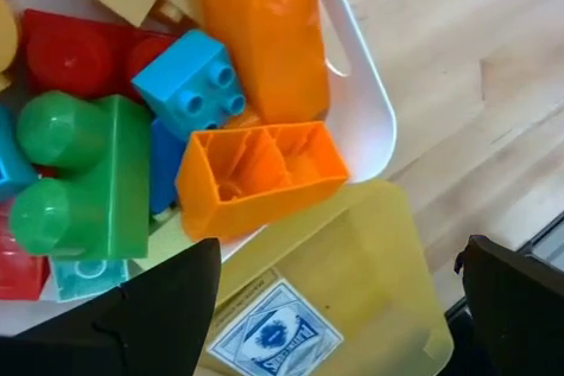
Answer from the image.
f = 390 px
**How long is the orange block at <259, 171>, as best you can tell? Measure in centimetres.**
Approximately 7.4 cm.

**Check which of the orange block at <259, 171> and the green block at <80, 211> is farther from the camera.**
The orange block.

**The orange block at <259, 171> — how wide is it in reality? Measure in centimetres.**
Approximately 4.0 cm.

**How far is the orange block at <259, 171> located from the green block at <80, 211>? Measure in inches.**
Approximately 2.7 in.

